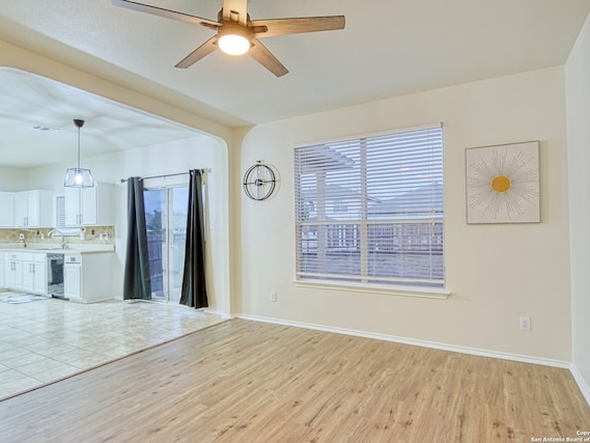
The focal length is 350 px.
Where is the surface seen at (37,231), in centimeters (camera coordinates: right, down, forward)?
(-578, 23, 767)

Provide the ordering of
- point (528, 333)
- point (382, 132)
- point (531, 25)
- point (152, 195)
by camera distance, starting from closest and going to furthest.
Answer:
point (531, 25), point (528, 333), point (382, 132), point (152, 195)

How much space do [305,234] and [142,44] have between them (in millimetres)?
2713

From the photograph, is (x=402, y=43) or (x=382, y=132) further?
(x=382, y=132)

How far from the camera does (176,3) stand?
215 centimetres

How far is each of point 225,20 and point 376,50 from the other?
1.36 meters

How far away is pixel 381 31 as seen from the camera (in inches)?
98.5

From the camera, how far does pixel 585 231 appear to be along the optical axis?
8.61 ft

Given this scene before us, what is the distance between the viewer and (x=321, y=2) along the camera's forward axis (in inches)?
85.8

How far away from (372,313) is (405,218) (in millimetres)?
1140

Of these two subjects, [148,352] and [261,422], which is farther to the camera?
[148,352]

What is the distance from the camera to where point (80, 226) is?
21.7ft

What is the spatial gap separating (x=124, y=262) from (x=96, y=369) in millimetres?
3328

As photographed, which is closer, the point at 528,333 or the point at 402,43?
the point at 402,43

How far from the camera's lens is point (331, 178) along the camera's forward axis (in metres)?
4.25

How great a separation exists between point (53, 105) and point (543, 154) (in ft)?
16.5

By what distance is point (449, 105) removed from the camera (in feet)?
11.7

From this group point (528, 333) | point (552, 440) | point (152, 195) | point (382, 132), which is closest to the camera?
point (552, 440)

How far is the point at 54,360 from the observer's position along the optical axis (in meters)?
3.31

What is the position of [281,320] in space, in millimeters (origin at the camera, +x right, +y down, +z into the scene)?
(-180, 1295, 4556)

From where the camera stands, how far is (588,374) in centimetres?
259

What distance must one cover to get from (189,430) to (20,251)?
22.2ft

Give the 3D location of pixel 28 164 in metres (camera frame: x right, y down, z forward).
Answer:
(-5.70, -1.22, 7.29)
